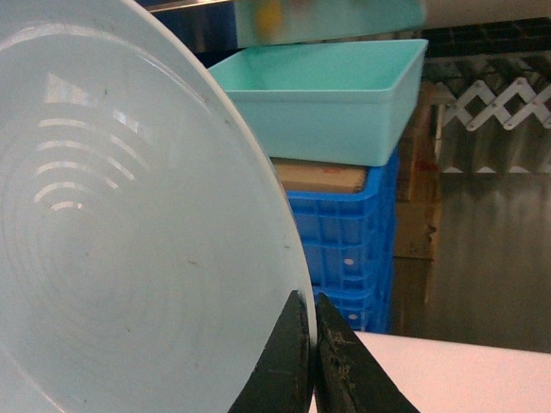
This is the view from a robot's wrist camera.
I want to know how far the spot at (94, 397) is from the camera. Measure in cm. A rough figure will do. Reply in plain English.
The distance between the lens and the spot at (94, 397) is 15 centimetres.

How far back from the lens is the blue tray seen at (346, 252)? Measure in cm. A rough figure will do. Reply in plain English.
From where the picture was taken, the blue tray seen at (346, 252) is about 48 centimetres away.

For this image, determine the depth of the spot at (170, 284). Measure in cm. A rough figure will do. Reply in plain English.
The depth of the spot at (170, 284) is 12 centimetres.

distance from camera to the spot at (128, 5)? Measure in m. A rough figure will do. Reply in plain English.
The camera is separated from the spot at (128, 5) by 0.09 metres.

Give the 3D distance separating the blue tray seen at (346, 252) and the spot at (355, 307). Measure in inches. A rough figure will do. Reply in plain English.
The vector from the blue tray seen at (346, 252) to the spot at (355, 307) has a length of 4 inches.

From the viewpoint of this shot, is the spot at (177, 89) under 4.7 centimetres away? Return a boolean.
False

